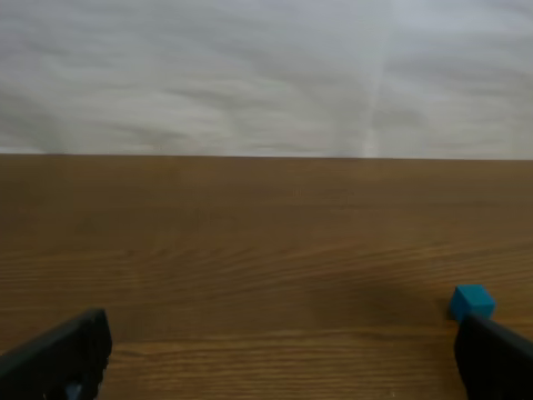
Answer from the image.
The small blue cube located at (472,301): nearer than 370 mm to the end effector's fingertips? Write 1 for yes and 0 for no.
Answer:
1
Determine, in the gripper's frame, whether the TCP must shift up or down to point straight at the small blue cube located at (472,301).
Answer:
down
